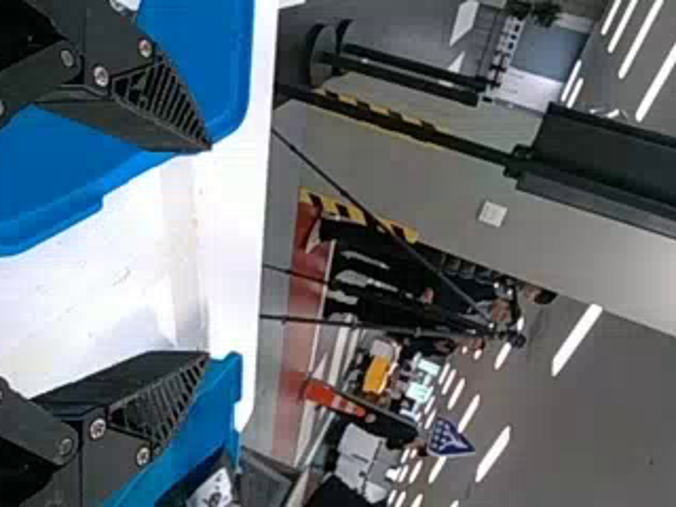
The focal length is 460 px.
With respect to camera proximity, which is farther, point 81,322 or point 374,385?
point 374,385

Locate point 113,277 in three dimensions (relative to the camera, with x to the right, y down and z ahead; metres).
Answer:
(-0.206, 0.022, 0.433)

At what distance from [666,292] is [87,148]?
2800 mm

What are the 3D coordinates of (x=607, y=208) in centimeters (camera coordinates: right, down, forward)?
(98.0, -16.6, 159.6)

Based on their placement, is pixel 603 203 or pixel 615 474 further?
pixel 615 474

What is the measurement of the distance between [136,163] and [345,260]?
3.679 meters

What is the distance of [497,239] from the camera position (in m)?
2.564

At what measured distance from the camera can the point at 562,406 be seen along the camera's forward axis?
4419mm

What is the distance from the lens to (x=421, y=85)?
2.300 meters

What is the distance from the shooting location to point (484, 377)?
7392 mm

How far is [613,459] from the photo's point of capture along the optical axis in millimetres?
3186

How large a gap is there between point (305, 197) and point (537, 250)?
143.8 centimetres

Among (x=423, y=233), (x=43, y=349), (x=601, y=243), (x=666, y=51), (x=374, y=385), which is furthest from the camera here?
(x=374, y=385)

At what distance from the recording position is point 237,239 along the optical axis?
64.0cm

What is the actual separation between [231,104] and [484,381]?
7862 mm

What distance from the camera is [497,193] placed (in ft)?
7.949

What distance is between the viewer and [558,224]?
7.795 ft

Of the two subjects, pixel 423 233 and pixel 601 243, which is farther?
pixel 423 233

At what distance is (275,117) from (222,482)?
76.02 inches

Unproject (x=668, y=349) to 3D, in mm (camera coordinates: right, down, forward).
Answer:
(2329, 679, 3058)

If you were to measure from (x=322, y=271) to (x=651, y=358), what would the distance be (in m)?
2.658

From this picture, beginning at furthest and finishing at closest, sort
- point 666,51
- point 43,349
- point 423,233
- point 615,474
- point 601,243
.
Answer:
point 666,51, point 615,474, point 423,233, point 601,243, point 43,349

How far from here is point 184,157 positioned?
468mm
